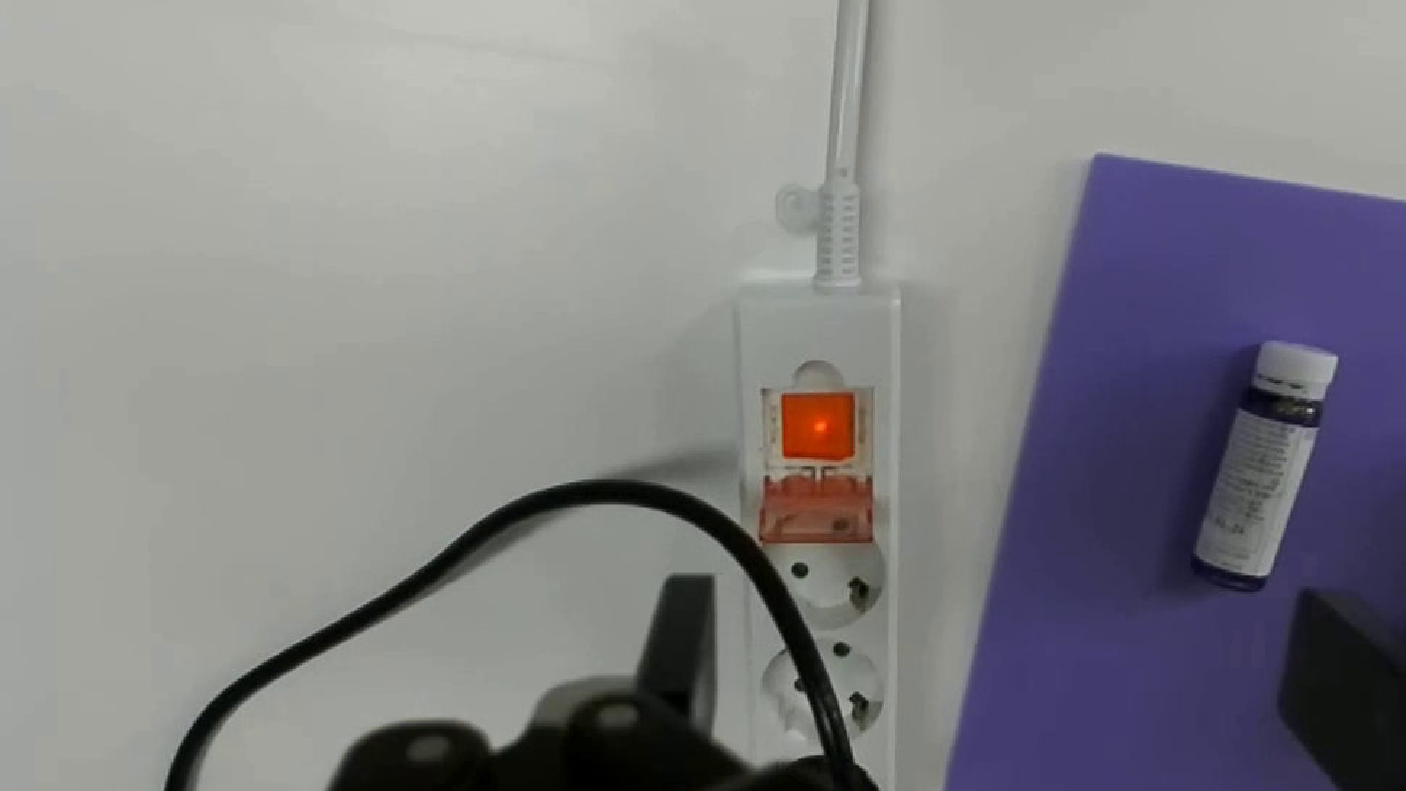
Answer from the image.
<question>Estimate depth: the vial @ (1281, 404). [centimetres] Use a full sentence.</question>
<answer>The vial @ (1281, 404) has a depth from the camera of 32.5 cm.</answer>
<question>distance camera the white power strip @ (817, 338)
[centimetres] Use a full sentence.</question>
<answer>Along the camera's viewing axis, the white power strip @ (817, 338) is 30.6 cm out.</answer>
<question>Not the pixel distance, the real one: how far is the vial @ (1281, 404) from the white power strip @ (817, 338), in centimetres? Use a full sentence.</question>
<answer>distance from the vial @ (1281, 404) to the white power strip @ (817, 338) is roughly 14.4 cm</answer>
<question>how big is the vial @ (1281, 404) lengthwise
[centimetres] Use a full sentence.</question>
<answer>The overall length of the vial @ (1281, 404) works out to 7.9 cm.</answer>
